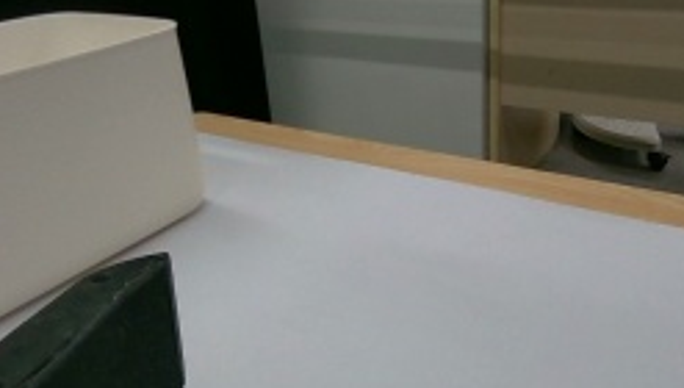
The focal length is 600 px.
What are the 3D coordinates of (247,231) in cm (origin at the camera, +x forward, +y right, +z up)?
(47.4, -7.1, -3.0)

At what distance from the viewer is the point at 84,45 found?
1.822ft

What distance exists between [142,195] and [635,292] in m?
0.35

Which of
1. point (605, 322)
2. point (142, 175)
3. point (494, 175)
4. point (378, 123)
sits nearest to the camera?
point (605, 322)

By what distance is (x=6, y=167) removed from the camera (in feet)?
1.24

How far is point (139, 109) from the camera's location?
1.448ft

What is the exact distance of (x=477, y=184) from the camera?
0.55 meters

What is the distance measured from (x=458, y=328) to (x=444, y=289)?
4.1 centimetres

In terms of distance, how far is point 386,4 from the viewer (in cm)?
161.4

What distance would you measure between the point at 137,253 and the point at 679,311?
37.3 cm

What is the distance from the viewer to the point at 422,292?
375 mm

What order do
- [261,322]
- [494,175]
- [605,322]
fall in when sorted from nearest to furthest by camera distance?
[605,322] → [261,322] → [494,175]

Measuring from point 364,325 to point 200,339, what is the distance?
0.317ft

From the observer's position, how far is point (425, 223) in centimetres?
45.5

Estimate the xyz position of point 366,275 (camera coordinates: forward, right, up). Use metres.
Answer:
(0.400, 0.018, -0.055)

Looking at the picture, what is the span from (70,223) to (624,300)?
1.176 ft

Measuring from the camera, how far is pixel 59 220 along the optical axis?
411 mm

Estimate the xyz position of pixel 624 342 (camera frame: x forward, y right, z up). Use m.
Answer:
(0.311, 0.155, -0.081)

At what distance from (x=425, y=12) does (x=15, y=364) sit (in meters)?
1.59

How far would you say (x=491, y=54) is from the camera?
1516mm

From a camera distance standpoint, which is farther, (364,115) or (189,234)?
(364,115)

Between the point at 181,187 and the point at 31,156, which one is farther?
the point at 181,187

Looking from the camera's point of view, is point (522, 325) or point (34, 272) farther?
point (34, 272)
